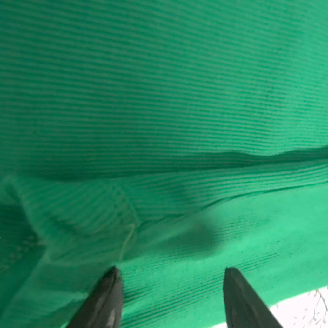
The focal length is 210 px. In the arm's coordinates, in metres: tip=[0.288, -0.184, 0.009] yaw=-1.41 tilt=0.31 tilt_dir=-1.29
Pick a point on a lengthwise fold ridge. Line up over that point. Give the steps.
Lengthwise fold ridge: at (251, 174)
Where the gripper would land: (169, 270)
Gap right in the picture ≈ 0.036 m
Gap up in the picture ≈ 0.043 m
Picture right, in the arm's axes = (cos(yaw), sin(yaw)) = (cos(-1.41), sin(-1.41)) = (0.160, -0.987)
Picture up, in the arm's axes = (-sin(yaw), cos(yaw)) = (0.987, 0.160)
Move = gap right · picture right + gap up · picture up = 0.036 · (0.160, -0.987) + 0.043 · (0.987, 0.160) = (0.048, -0.029) m
Target = tip + move = (0.288, -0.184) + (0.048, -0.029) = (0.336, -0.213) m
Length of the move = √(0.048² + (-0.029)²) = 0.056 m
Lined up before moving (within 0.02 m)? 0.056 ≥ 0.02, so no
